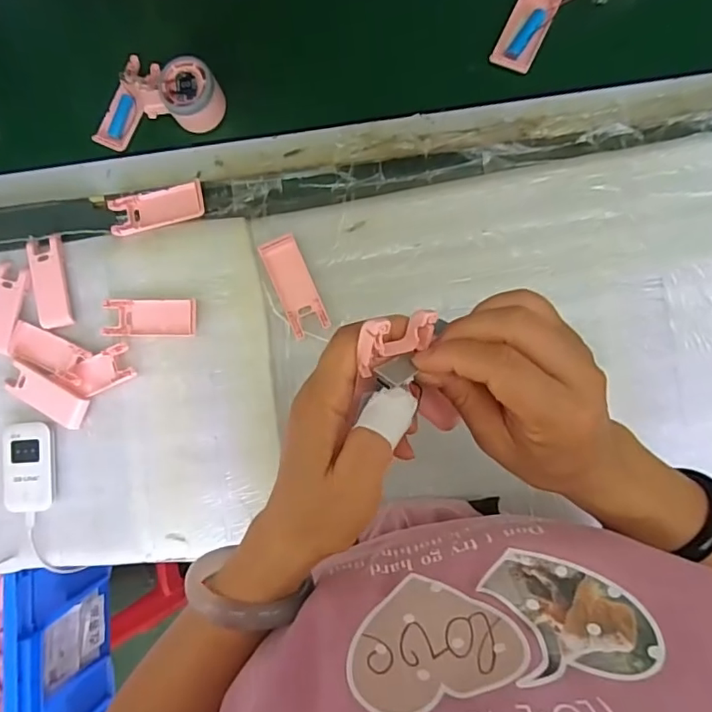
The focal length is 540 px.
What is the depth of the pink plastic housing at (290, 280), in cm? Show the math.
Endpoints: (284, 234), (325, 328)
True span: about 10.6 cm
Span in the image = sqrt((325 - 284)^2 + (328 - 234)^2) = 103 px
Depth = focal length * true span / span in the image = 540 * 10.6 / 103 = 55.6 cm
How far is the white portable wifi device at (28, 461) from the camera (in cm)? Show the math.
Endpoints: (28, 422), (30, 512)
True span: about 10.0 cm
Span in the image = sqrt((30 - 28)^2 + (512 - 422)^2) = 90 px
Depth = focal length * true span / span in the image = 540 * 10.0 / 90 = 60.0 cm
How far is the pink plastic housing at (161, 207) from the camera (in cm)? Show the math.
Endpoints: (110, 228), (204, 206)
True span: about 10.5 cm
Span in the image = sqrt((204 - 110)^2 + (228 - 206)^2) = 97 px
Depth = focal length * true span / span in the image = 540 * 10.5 / 97 = 58.5 cm
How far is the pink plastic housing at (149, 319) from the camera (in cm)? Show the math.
Endpoints: (102, 328), (196, 327)
True span: about 10.0 cm
Span in the image = sqrt((196 - 102)^2 + (328 - 327)^2) = 94 px
Depth = focal length * true span / span in the image = 540 * 10.0 / 94 = 57.4 cm
